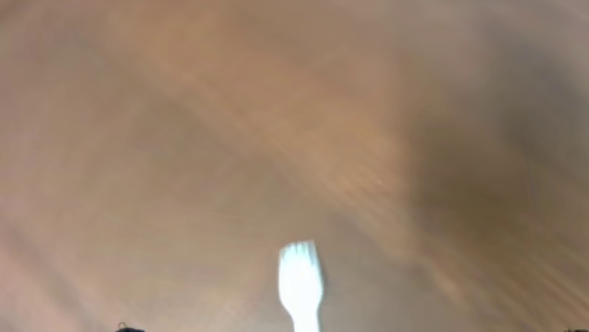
<question>The surface at (393, 143) vs the surface at (395, 329), which is nearer the lens? Answer in a sentence.</question>
<answer>The surface at (395, 329) is closer to the camera.</answer>
<question>Depth to the surface at (35, 281), please. Tell me briefly.</question>
<answer>394mm.</answer>
<question>Depth estimate for the surface at (143, 286), please. Tell me briefly.</question>
<answer>Somewhere near 380mm.</answer>
<question>In this picture, how far from the camera is the surface at (22, 297)? Tell me briefly.</question>
<answer>391mm, roughly.</answer>
<question>Give me the depth of the surface at (75, 247). Tell me briefly.</question>
<answer>Somewhere near 400mm.</answer>
<question>how far is it the surface at (143, 286) to the surface at (35, 281)
Tell me briefly.</question>
<answer>Best guess: 92mm.</answer>
<question>Depth to the surface at (71, 153), please. Tell me briefly.</question>
<answer>431mm.</answer>
